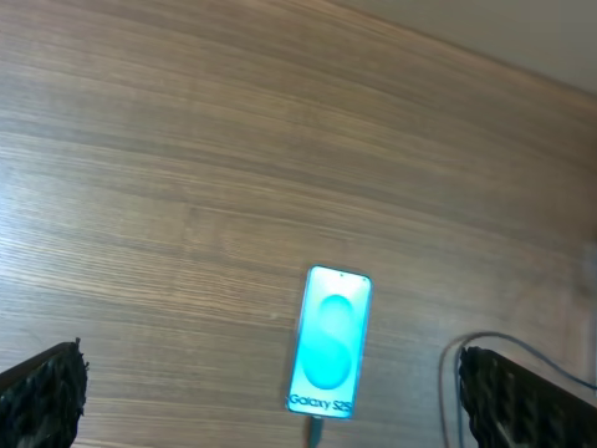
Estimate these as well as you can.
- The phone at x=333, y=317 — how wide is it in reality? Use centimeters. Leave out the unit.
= 7.0
